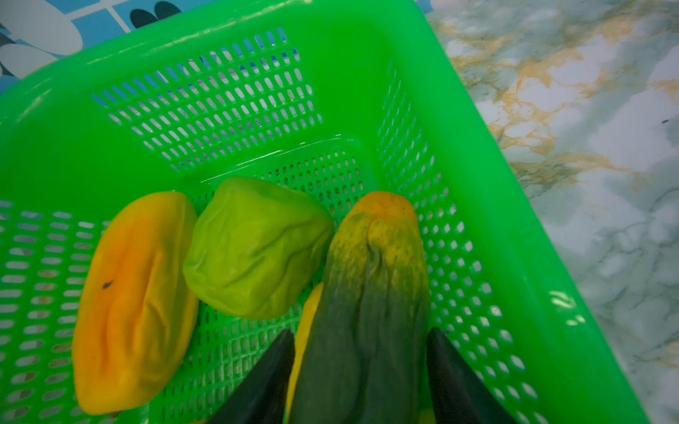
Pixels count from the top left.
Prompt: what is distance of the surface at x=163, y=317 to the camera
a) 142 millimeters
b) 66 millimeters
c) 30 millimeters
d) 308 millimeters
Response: a

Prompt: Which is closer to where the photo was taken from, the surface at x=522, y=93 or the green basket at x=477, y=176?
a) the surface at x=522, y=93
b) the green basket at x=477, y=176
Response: b

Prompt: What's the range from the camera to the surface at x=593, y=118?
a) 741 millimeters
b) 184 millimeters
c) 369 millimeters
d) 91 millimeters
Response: b

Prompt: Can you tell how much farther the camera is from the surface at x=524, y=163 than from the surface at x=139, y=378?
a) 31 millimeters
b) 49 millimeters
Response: b

